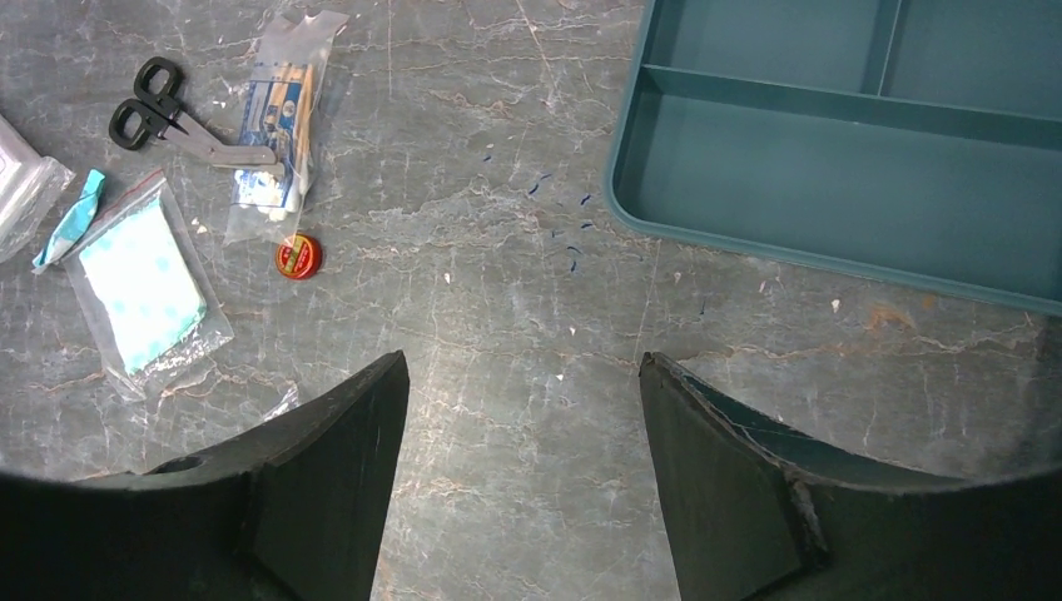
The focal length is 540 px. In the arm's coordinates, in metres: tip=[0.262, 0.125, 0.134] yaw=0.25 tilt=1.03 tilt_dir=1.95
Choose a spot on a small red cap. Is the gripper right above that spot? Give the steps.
Small red cap: pixel (299, 256)
Where the gripper would land: (576, 366)
Gap right in the image ≈ -0.154 m
Gap up in the image ≈ 0.061 m
Image right, in the arm's axes = (cos(yaw), sin(yaw)) = (cos(0.25), sin(0.25)) = (0.969, 0.247)
Image up, in the arm's axes = (-sin(yaw), cos(yaw)) = (-0.247, 0.969)
Move = gap right × image right + gap up × image up = -0.154 × (0.969, 0.247) + 0.061 × (-0.247, 0.969) = (-0.164, 0.021) m
New position = tip + move = (0.262, 0.125) + (-0.164, 0.021) = (0.098, 0.146) m
Length of the move = √((-0.164)² + 0.021²) = 0.165 m
Lined up (within 0.02 m)? 0.165 ≥ 0.02, so no
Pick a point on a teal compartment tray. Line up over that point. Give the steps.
Teal compartment tray: pixel (838, 143)
Where the gripper would land: (576, 366)
Gap right in the image ≈ 0.126 m
Gap up in the image ≈ 0.105 m
Image right, in the arm's axes = (cos(yaw), sin(yaw)) = (cos(0.25), sin(0.25)) = (0.969, 0.247)
Image up, in the arm's axes = (-sin(yaw), cos(yaw)) = (-0.247, 0.969)
Move = gap right × image right + gap up × image up = 0.126 × (0.969, 0.247) + 0.105 × (-0.247, 0.969) = (0.096, 0.133) m
New position = tip + move = (0.262, 0.125) + (0.096, 0.133) = (0.358, 0.258) m
Length of the move = √(0.096² + 0.133²) = 0.164 m
Lined up already (within 0.02 m)? 0.164 ≥ 0.02, so no
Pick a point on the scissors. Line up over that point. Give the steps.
Scissors: pixel (167, 124)
Where the gripper would land: (576, 366)
Gap right in the image ≈ -0.249 m
Gap up in the image ≈ 0.147 m
Image right, in the arm's axes = (cos(yaw), sin(yaw)) = (cos(0.25), sin(0.25)) = (0.969, 0.247)
Image up, in the arm's axes = (-sin(yaw), cos(yaw)) = (-0.247, 0.969)
Move = gap right × image right + gap up × image up = -0.249 × (0.969, 0.247) + 0.147 × (-0.247, 0.969) = (-0.278, 0.081) m
New position = tip + move = (0.262, 0.125) + (-0.278, 0.081) = (-0.016, 0.206) m
Length of the move = √((-0.278)² + 0.081²) = 0.290 m
Lined up already (within 0.02 m)? 0.290 ≥ 0.02, so no
